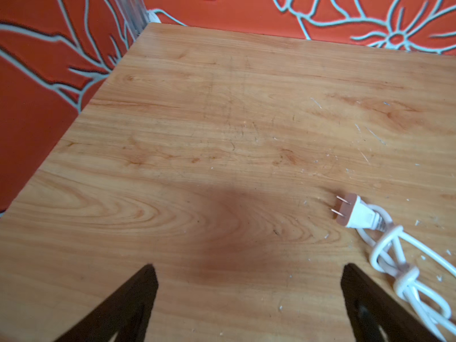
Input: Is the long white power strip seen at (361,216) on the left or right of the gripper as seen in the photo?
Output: Right, no doubt.
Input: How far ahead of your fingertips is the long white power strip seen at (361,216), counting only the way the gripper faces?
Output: Close to 3.1 in.
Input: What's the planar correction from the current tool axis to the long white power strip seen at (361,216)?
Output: Move the gripper 4.2 in to the right and 1.3 in down.
